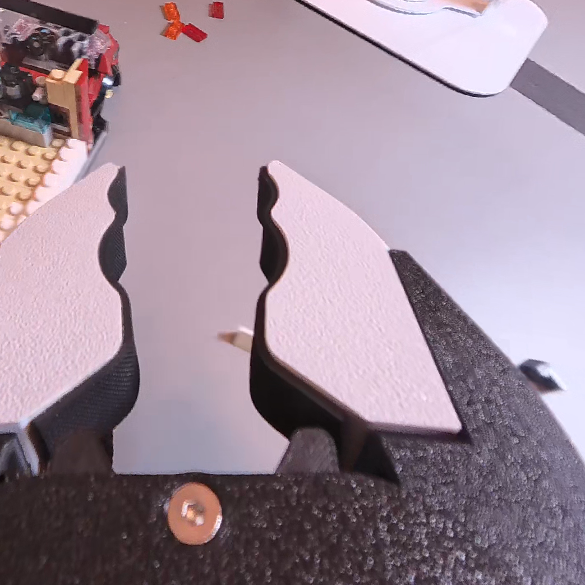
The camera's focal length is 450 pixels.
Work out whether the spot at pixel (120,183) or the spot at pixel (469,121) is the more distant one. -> The spot at pixel (469,121)
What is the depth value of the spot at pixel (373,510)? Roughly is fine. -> About 6 centimeters
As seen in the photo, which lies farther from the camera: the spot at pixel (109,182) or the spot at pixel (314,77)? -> The spot at pixel (314,77)
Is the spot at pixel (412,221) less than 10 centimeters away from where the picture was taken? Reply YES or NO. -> NO
